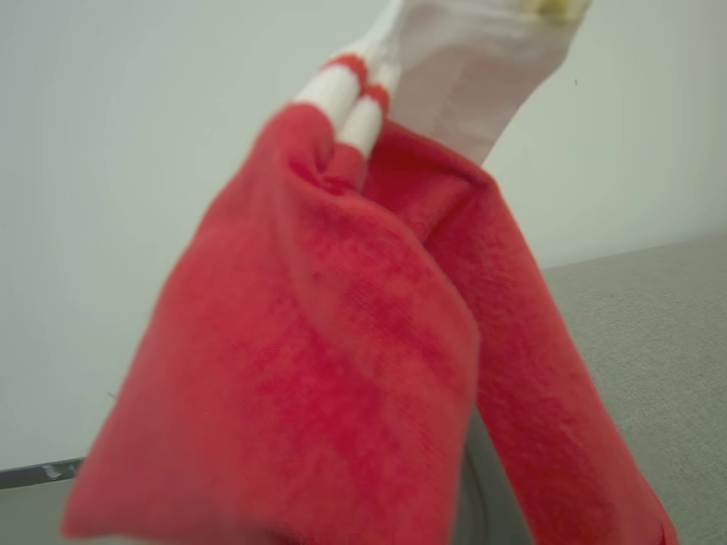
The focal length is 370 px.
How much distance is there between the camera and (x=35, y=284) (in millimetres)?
578

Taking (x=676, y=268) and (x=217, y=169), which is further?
(x=217, y=169)

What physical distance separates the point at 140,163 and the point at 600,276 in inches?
23.56

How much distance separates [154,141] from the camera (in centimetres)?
50.5

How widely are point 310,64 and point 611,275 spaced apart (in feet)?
1.45

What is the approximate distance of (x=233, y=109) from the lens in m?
0.50

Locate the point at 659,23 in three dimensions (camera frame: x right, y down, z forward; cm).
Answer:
(40.1, -33.9, 48.2)

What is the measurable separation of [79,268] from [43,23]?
32.5cm

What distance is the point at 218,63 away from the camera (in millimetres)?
472

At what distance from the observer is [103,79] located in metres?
0.47

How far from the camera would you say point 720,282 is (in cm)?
36.1

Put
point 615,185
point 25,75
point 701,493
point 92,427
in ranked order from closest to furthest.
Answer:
point 701,493 → point 25,75 → point 615,185 → point 92,427

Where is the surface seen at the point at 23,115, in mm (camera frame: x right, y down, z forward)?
(-435, -201, 475)

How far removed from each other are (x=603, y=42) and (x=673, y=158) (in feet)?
0.75

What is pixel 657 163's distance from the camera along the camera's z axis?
57.5 cm

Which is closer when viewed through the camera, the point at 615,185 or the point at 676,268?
the point at 676,268

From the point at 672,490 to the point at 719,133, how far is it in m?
0.62

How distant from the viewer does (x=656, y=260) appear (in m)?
0.42

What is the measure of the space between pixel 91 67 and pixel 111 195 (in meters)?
0.16

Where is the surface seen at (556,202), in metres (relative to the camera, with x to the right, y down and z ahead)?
(0.309, -0.112, 0.592)

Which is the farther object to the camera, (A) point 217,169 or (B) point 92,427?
(B) point 92,427

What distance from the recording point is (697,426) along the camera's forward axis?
9.33 inches

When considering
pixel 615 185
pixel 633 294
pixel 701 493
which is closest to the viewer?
pixel 701 493
